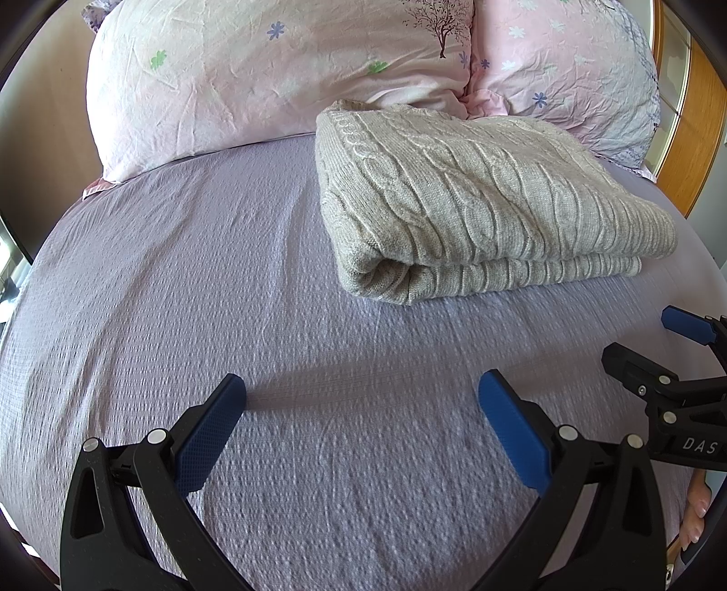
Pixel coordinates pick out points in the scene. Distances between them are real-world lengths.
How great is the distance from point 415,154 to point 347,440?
12.4cm

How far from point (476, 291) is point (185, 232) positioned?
0.194 metres

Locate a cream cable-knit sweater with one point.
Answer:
[482, 200]

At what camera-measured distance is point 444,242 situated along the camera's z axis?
0.109 metres

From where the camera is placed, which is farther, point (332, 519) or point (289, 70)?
point (289, 70)

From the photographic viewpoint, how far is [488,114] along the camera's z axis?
0.285 m

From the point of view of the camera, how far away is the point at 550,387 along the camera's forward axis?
0.104 meters

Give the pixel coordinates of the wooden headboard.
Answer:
(695,137)

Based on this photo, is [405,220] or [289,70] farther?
[289,70]

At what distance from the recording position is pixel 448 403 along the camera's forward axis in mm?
104

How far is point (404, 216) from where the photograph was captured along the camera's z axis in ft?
0.347

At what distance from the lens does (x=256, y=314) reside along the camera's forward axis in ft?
0.425

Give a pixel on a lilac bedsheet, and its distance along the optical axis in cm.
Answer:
(182, 273), 14.5 cm

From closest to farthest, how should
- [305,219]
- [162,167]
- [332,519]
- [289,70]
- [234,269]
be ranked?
[332,519], [234,269], [305,219], [289,70], [162,167]

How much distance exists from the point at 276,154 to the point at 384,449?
253 mm

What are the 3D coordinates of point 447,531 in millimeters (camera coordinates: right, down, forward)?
(31, 86, 72)

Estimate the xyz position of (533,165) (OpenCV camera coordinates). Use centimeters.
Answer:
(8.3, -6.4, 10.6)

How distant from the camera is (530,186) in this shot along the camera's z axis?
10.6 centimetres

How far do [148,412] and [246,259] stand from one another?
0.101 metres

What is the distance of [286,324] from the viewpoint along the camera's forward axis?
0.127 metres
